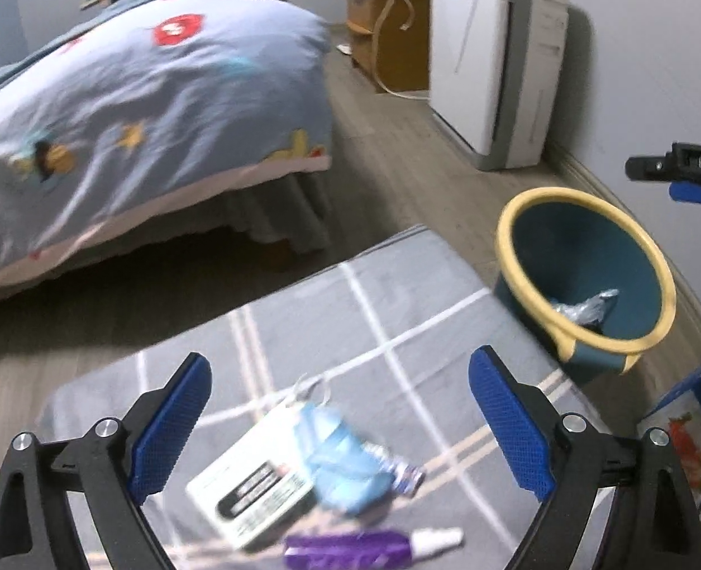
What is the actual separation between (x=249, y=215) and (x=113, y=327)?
418mm

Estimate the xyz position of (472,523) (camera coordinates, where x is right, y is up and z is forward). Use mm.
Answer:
(97, -191, 212)

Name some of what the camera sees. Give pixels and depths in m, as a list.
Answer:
- wooden nightstand [386, 37]: 1.071 m
- crumpled blue face mask [342, 456]: 0.225 m
- white appliance [498, 60]: 0.635 m
- black label [252, 498]: 0.222 m
- grey checked cushion [397, 339]: 0.325 m
- small foil wrapper [400, 473]: 0.240 m

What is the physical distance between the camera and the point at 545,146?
35.06 inches

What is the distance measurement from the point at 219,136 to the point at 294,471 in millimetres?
374

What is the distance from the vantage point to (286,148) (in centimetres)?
39.2

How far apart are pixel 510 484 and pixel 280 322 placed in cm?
26.7

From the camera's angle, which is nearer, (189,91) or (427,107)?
(189,91)

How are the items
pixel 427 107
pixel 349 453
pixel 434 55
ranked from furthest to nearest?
1. pixel 427 107
2. pixel 434 55
3. pixel 349 453

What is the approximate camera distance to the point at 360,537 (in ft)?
0.657

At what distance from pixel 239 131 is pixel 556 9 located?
81.3cm

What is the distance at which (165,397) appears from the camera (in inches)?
3.26

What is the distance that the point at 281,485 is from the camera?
230 millimetres

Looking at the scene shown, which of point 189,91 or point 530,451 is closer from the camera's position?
point 530,451

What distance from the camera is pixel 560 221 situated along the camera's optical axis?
0.428 m

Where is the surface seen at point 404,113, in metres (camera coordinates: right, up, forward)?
(0.200, 0.623, 1.137)

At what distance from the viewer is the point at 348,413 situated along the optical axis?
0.285 m

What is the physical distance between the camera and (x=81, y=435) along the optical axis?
255 millimetres
